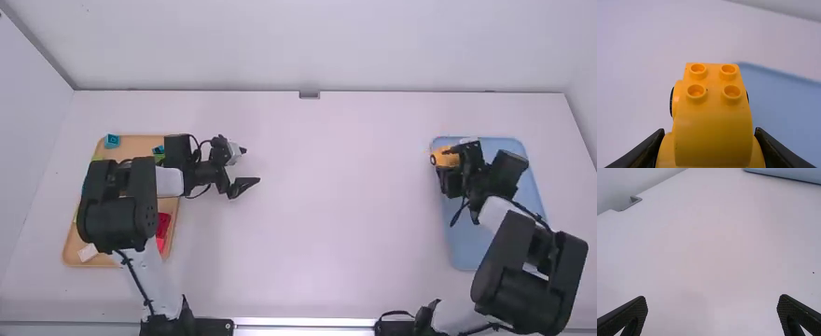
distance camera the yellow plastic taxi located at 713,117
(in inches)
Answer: roughly 2.3 in
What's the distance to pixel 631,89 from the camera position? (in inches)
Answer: roughly 8.1 in
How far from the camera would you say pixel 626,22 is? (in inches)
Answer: roughly 10.5 in
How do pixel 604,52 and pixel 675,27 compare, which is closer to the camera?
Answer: pixel 604,52
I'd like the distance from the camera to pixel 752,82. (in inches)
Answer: roughly 8.9 in
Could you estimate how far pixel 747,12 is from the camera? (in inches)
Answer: roughly 12.2 in
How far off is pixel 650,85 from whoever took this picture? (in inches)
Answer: roughly 8.3 in
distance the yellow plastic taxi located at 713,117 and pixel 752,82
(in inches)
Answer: roughly 7.1 in
